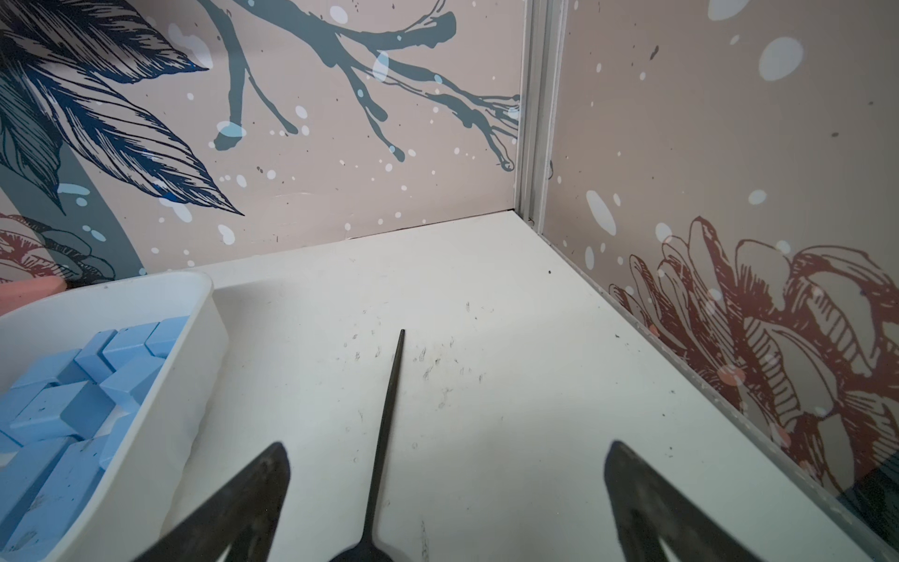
[request] How much lateral travel brings the tool tip in line with the light blue block @ (129, 383)? (in cm) Use a full sentence.
[reply] The left/right displacement of the light blue block @ (129, 383) relative to the tool tip is 23.8 centimeters to the left.
[request] Which side would I find the white bin @ (117, 525) on relative to my fingers, left or right? Use a full sentence.
[reply] Relative to the end effector, the white bin @ (117, 525) falls on the left.
[request] What is the remaining forward travel for the fingers to reach the white bin @ (117, 525)? (in cm) Use a full sentence.
[reply] Projected onto the approach axis, the distance from the fingertips to the white bin @ (117, 525) comes to 2.0 centimeters.
[request] What distance along the pointing axis separates the jaws from the light blue block @ (129, 383)? (in cm) Use a full sentence.
[reply] The fingertips would draw level with the light blue block @ (129, 383) after a forward move of 11.2 centimeters.
